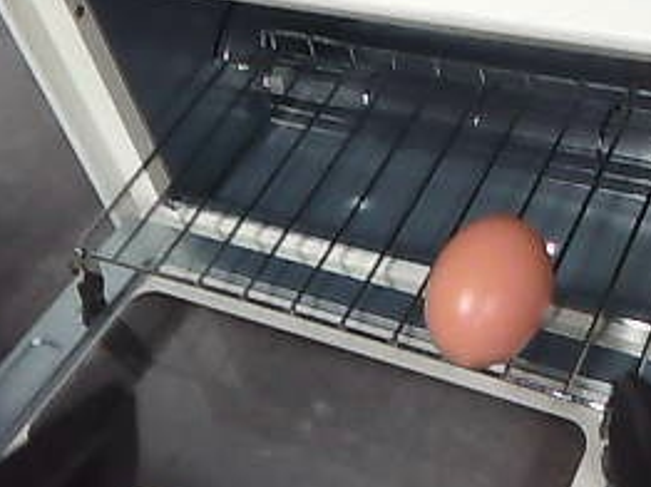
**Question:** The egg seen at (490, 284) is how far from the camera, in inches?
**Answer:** 15.7 inches

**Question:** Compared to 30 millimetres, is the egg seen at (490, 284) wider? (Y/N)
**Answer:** Y

